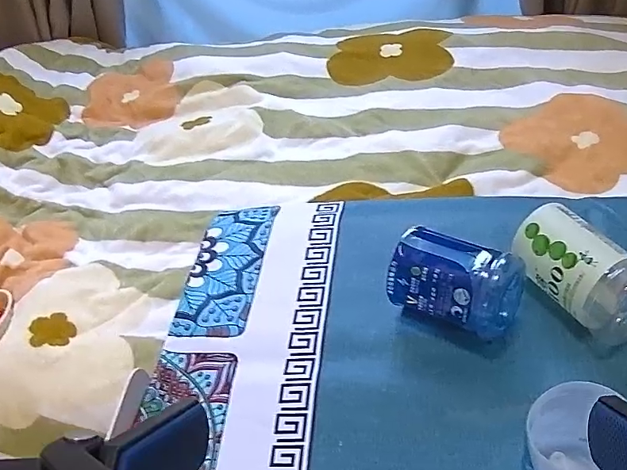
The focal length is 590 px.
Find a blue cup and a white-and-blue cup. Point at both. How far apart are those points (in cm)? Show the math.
Blue cup: at (458, 282), depth ≈ 40.8 cm
White-and-blue cup: at (561, 456), depth ≈ 29.2 cm
Difference across the image ≈ 10.0 cm
Depth difference = 40.8 - 29.2 = 11.6 cm
Straight-line distance = √(difference across the image² + depth difference²) = √(10.0² + 11.6²) = 15.3 cm
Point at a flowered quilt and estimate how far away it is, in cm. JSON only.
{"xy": [291, 131], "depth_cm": 103.9}
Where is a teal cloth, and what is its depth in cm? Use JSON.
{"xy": [410, 417], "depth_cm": 39.6}
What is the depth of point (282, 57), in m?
1.225
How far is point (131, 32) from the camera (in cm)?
157.2
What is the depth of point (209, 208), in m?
0.909
